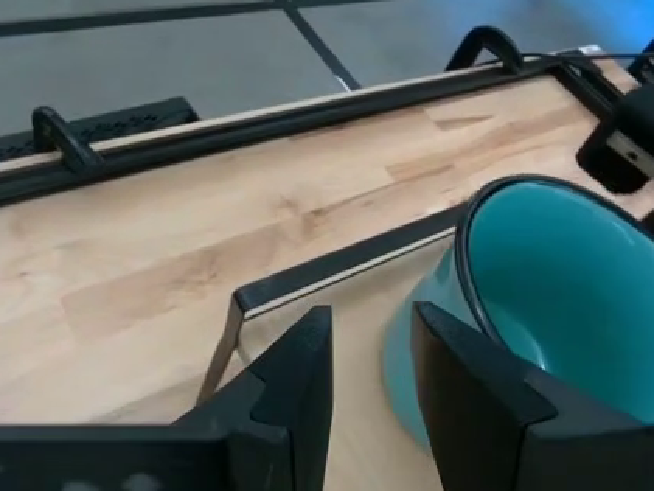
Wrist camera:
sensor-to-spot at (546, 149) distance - 26.4 inches.
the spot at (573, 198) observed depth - 8.8 inches.
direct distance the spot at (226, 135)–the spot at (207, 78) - 57.2 inches.
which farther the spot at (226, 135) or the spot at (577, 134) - The spot at (577, 134).
